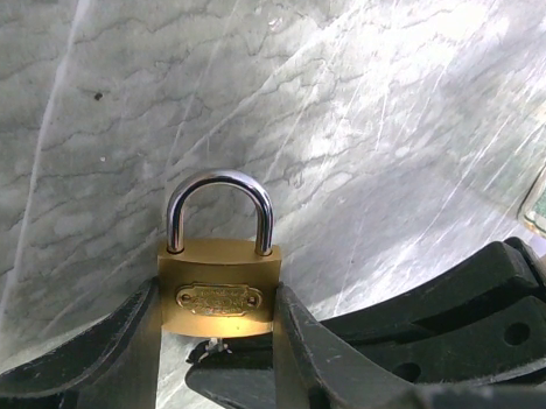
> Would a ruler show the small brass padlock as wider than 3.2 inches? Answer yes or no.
no
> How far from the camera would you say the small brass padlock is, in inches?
It's about 5.4 inches away.
